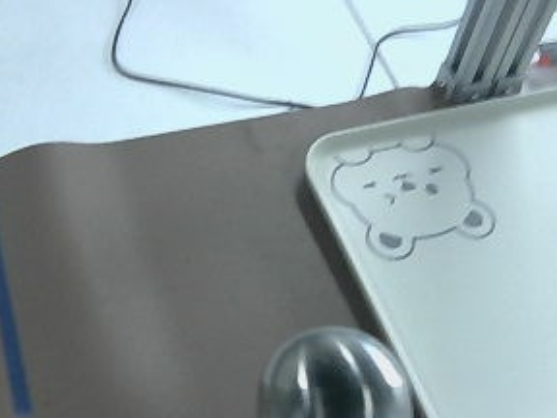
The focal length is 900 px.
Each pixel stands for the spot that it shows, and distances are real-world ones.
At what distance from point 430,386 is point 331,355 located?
43.4cm

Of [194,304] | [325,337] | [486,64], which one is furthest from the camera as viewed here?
[486,64]

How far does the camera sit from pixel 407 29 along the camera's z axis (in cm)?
86.1

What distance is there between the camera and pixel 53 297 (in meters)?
0.537

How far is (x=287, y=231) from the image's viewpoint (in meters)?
0.588

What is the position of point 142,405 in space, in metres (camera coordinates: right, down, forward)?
(-0.076, 0.110, 0.504)

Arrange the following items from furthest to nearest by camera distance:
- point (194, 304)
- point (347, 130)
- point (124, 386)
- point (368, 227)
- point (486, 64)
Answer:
point (486, 64) → point (347, 130) → point (368, 227) → point (194, 304) → point (124, 386)

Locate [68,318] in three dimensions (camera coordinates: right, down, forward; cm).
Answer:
(-12.3, 6.4, 52.9)

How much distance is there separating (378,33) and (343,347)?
30.06 inches

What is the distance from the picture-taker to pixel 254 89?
0.788 m

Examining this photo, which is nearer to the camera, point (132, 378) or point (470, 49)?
point (132, 378)

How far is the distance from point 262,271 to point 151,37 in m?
0.334

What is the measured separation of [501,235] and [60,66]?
0.406 meters

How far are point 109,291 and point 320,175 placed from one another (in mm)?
166

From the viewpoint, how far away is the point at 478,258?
1.955ft

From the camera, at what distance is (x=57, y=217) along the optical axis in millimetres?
572

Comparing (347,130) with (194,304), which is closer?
(194,304)

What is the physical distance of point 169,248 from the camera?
567 mm

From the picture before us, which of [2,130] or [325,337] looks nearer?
[325,337]

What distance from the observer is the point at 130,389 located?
1.667 feet

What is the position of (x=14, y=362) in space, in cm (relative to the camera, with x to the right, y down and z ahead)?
(-14.9, 8.7, 50.8)

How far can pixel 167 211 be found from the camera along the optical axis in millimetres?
583

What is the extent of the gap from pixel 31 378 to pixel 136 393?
59mm
